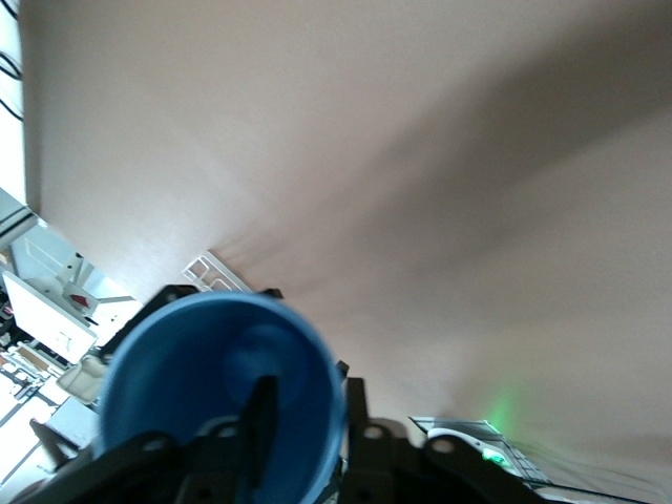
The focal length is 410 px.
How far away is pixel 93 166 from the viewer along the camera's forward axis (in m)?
0.741

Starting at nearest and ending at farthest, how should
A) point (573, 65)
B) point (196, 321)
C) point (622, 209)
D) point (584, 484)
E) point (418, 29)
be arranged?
point (196, 321) → point (573, 65) → point (418, 29) → point (622, 209) → point (584, 484)

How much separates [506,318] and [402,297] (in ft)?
0.467

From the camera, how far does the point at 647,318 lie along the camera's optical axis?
1.363 feet

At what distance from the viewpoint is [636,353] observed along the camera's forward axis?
45.5cm

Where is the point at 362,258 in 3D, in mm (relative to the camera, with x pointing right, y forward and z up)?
(33, 567, -7)

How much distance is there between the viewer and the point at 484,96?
0.336m

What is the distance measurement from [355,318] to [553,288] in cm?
33.1

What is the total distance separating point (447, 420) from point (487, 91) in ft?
2.201

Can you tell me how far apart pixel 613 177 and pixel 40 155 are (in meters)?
0.977

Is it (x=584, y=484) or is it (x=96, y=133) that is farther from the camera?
(x=584, y=484)

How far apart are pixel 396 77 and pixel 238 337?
27.3 centimetres

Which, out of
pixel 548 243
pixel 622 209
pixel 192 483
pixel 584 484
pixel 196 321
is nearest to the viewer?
pixel 192 483

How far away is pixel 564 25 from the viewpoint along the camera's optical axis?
0.277 meters

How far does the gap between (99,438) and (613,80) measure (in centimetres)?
36.7

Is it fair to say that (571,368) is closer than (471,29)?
No

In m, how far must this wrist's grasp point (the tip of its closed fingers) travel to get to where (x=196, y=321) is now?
0.059

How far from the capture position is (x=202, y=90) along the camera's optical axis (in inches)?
18.98

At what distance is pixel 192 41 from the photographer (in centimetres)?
43.7

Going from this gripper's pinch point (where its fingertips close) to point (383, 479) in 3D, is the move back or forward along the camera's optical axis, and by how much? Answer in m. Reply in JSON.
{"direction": "back", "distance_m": 0.073}

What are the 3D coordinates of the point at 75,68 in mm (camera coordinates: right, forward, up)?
(-370, 565, 260)

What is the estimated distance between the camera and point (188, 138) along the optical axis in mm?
556

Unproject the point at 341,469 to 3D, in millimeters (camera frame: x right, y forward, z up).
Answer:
(2, 246, -132)

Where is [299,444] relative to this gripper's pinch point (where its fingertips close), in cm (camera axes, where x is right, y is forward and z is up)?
(-0.6, 1.1, -2.3)

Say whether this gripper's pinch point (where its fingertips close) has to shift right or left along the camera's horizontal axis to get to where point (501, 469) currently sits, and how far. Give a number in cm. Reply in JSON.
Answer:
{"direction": "right", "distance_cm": 5.1}

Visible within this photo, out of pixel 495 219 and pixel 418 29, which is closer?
pixel 418 29

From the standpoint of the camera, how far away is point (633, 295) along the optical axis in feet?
1.324
